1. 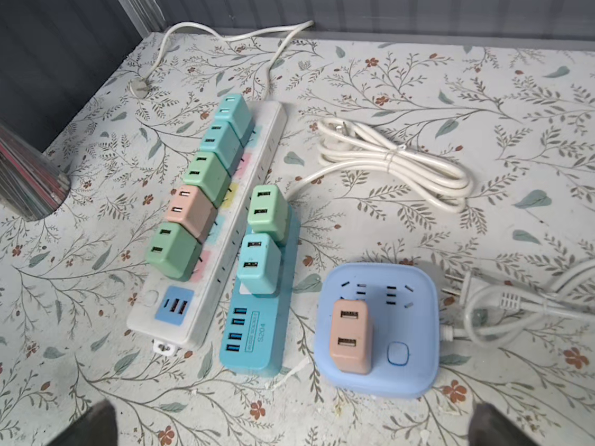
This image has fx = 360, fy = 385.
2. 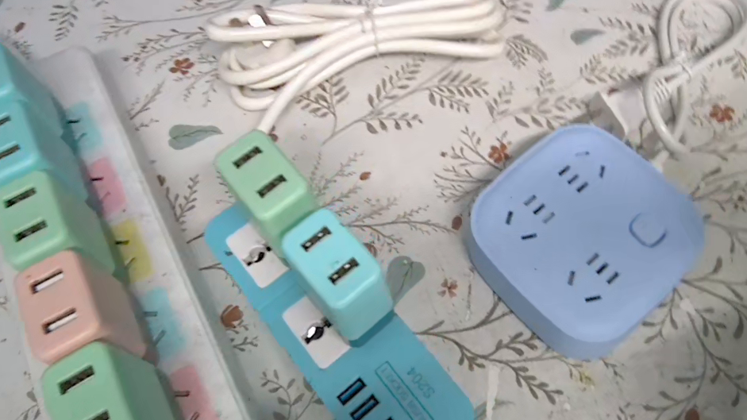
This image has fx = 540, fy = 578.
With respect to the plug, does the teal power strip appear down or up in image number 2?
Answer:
down
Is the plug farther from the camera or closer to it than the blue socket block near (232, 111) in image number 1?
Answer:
closer
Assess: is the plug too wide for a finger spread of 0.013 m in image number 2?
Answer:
yes
